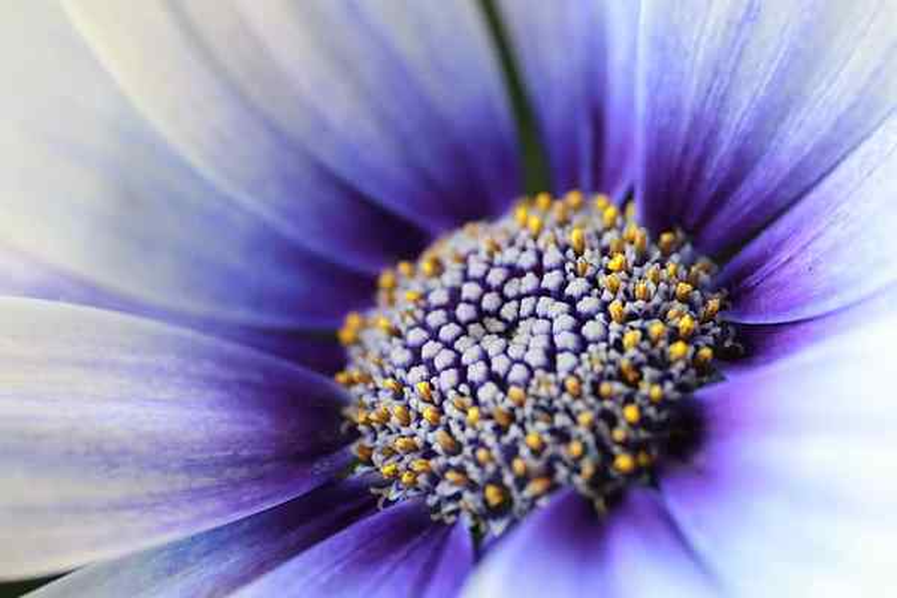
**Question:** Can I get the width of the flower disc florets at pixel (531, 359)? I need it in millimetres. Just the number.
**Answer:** 14

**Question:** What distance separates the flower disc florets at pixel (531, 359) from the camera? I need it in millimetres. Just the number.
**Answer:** 66

